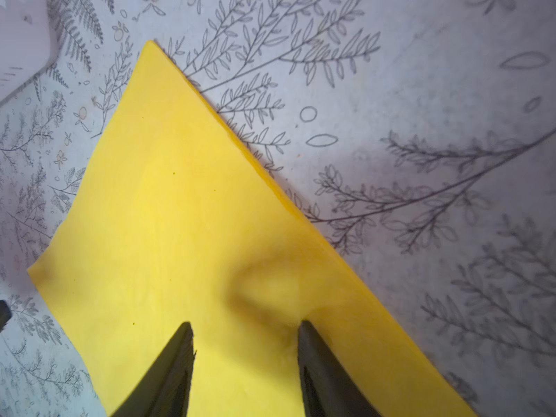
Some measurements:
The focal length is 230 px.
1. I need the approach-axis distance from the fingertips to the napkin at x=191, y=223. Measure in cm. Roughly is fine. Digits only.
4
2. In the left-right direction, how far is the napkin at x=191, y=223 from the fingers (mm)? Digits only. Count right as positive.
-26
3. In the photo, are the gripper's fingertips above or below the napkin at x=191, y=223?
below
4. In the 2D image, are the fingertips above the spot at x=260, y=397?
yes
